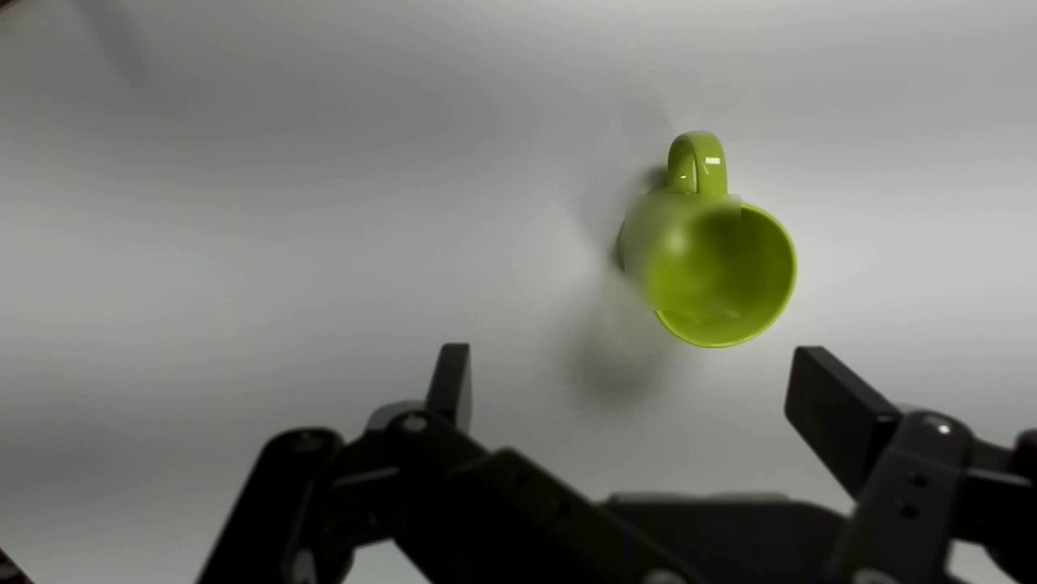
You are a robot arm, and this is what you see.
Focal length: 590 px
Input: Jaw opening for the mug? Answer in inches.
Output: About 3.1 inches.
